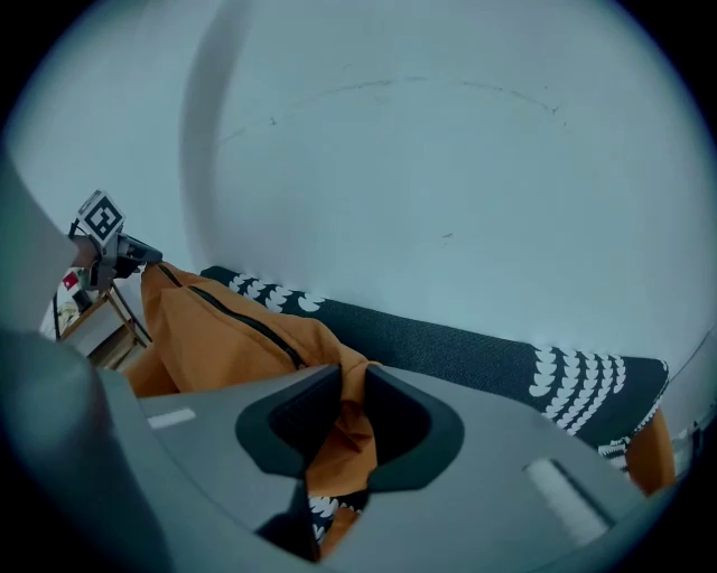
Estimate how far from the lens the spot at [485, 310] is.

Approx. 7.6 inches

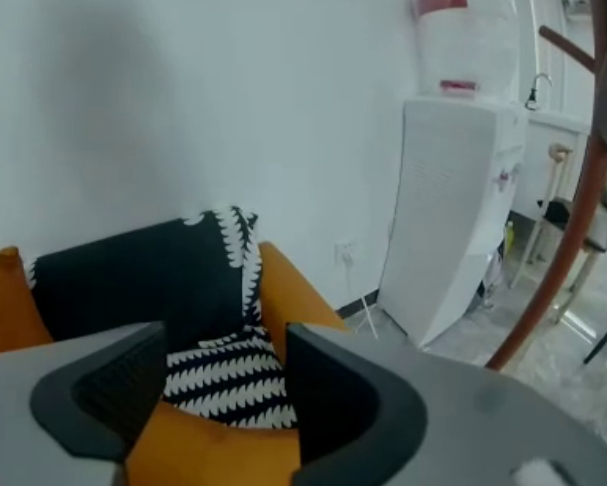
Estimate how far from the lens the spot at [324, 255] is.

Approx. 29.7 inches

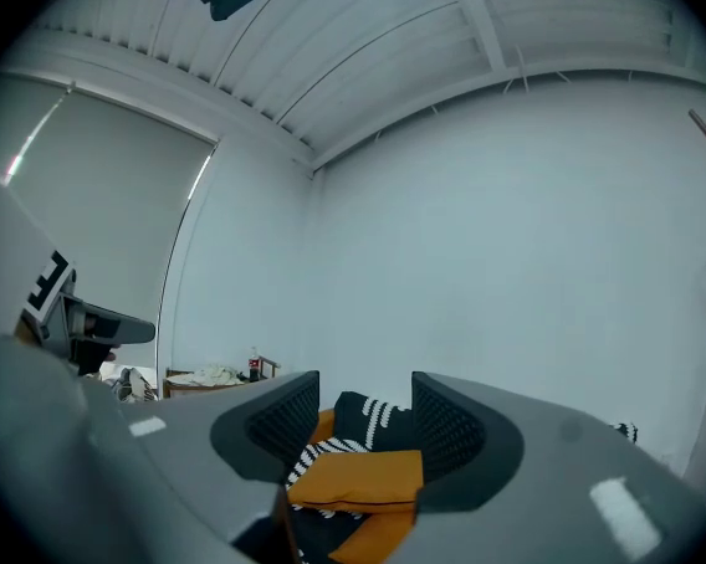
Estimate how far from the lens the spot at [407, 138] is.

Approx. 51.0 inches

